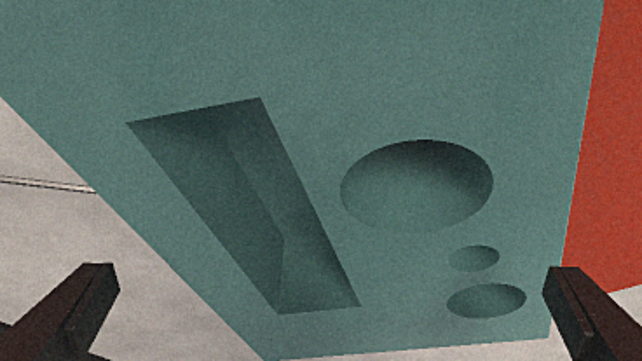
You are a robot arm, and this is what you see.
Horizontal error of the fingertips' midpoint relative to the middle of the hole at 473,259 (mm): 57 millimetres
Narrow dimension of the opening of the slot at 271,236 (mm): 34 millimetres
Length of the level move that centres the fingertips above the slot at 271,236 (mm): 29 millimetres
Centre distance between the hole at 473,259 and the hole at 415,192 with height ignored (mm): 42 millimetres
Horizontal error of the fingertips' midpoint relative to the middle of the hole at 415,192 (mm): 23 millimetres
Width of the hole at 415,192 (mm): 42 millimetres
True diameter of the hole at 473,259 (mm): 17 millimetres
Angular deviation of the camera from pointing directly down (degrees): 51°
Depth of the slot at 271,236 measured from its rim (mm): 36 millimetres
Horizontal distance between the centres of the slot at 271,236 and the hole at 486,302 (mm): 88 millimetres
